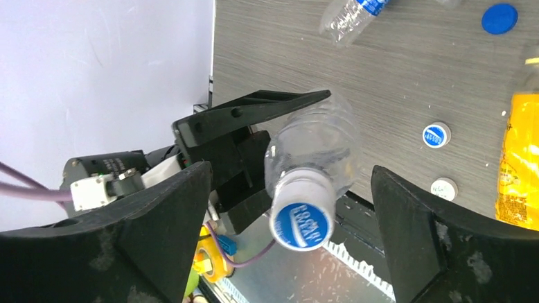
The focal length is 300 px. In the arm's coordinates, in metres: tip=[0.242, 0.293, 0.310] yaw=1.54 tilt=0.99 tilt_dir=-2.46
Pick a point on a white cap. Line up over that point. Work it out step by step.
White cap: pixel (305, 199)
Going straight down, the gripper lands at: (309, 165)
Error right in the image ~ 0.020 m
Error up in the image ~ -0.005 m
Image right, in the arm's axes = (cos(yaw), sin(yaw)) = (cos(1.54), sin(1.54)) = (0.031, 1.000)
Image up, in the arm's axes = (-sin(yaw), cos(yaw)) = (-1.000, 0.031)
Move = error right * image right + error up * image up = 0.020 * (0.031, 1.000) + (-0.005) * (-1.000, 0.031) = (0.006, 0.020) m
Goal = tip + move = (0.242, 0.293) + (0.006, 0.020) = (0.248, 0.313) m
Distance to move = sqrt(0.006**2 + 0.020**2) = 0.021 m
Lined up to begin with (within 0.02 m)? 0.021 >= 0.02, so no
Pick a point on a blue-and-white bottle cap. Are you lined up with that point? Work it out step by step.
Blue-and-white bottle cap: pixel (437, 132)
Going straight down, the gripper lands at: (309, 165)
Error right in the image ~ -0.027 m (measured parallel to the ground, though from here the point appears right of the landing spot)
Error up in the image ~ -0.019 m (measured parallel to the ground, though from here the point appears above the landing spot)
Image right, in the arm's axes = (cos(yaw), sin(yaw)) = (cos(1.54), sin(1.54)) = (0.031, 1.000)
Image up, in the arm's axes = (-sin(yaw), cos(yaw)) = (-1.000, 0.031)
Move = error right * image right + error up * image up = -0.027 * (0.031, 1.000) + (-0.019) * (-1.000, 0.031) = (0.018, -0.028) m
Goal = tip + move = (0.242, 0.293) + (0.018, -0.028) = (0.260, 0.265) m
Distance to move = sqrt(0.018**2 + (-0.028)**2) = 0.033 m
Lined up (within 0.02 m)? 0.033 >= 0.02, so no
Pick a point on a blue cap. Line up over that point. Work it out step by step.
Blue cap: pixel (500, 15)
Going straight down, the gripper lands at: (309, 165)
Error right in the image ~ 0.024 m
Error up in the image ~ 0.110 m
Image right, in the arm's axes = (cos(yaw), sin(yaw)) = (cos(1.54), sin(1.54)) = (0.031, 1.000)
Image up, in the arm's axes = (-sin(yaw), cos(yaw)) = (-1.000, 0.031)
Move = error right * image right + error up * image up = 0.024 * (0.031, 1.000) + 0.110 * (-1.000, 0.031) = (-0.109, 0.027) m
Goal = tip + move = (0.242, 0.293) + (-0.109, 0.027) = (0.133, 0.320) m
Distance to move = sqrt((-0.109)**2 + 0.027**2) = 0.112 m
Lined up to begin with (within 0.02 m)? 0.112 >= 0.02, so no
